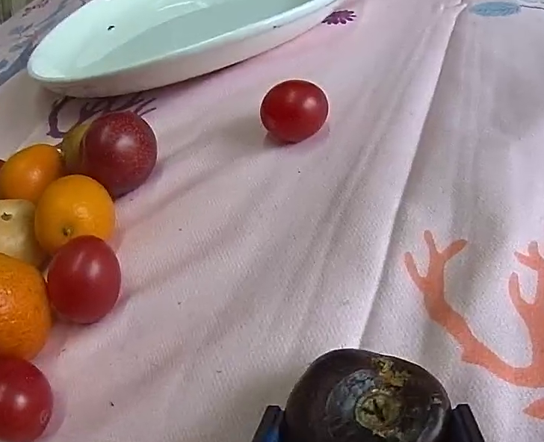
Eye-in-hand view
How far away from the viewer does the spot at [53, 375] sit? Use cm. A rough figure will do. 15
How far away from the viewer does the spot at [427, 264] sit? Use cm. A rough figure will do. 15
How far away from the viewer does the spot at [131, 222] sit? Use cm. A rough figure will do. 20
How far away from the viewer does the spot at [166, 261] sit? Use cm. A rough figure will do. 18
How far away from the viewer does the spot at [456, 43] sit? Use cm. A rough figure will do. 25
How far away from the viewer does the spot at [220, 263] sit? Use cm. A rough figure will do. 17
